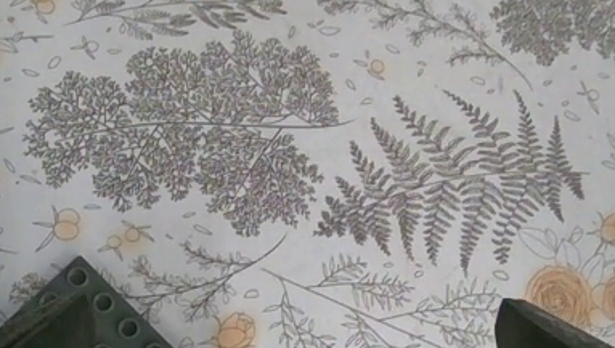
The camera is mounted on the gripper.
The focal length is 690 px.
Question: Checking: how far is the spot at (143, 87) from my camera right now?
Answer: It's 0.346 m away.

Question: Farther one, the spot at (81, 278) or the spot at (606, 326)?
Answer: The spot at (606, 326) is the farther one.

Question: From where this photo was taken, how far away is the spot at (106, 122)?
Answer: Close to 0.337 m.

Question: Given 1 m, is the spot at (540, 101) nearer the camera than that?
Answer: yes

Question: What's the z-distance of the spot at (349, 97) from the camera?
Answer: Its depth is about 0.370 m.

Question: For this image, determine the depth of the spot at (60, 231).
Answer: It's 0.319 m away.

